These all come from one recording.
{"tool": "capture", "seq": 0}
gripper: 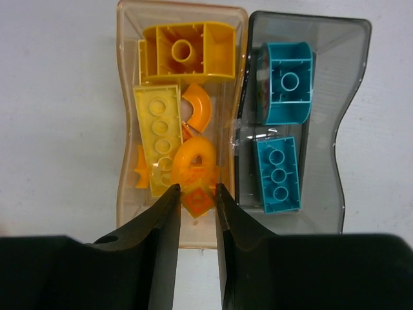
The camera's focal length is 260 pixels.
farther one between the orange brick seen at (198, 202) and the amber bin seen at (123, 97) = amber bin
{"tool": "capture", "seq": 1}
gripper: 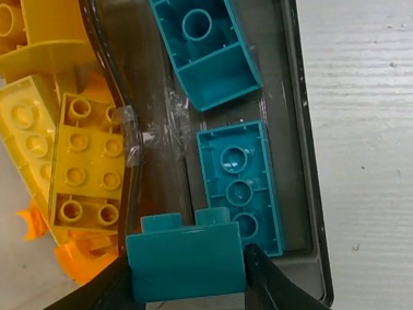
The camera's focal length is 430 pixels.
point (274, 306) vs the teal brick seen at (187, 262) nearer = point (274, 306)
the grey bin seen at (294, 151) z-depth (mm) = 222
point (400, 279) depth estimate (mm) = 209
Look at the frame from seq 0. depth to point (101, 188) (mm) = 234
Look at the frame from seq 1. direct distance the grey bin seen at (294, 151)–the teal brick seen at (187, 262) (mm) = 118
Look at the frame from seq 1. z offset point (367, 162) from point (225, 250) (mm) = 94
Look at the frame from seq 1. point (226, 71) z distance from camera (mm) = 198
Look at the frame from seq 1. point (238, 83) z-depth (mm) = 205
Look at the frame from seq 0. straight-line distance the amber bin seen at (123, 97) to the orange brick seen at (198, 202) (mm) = 111
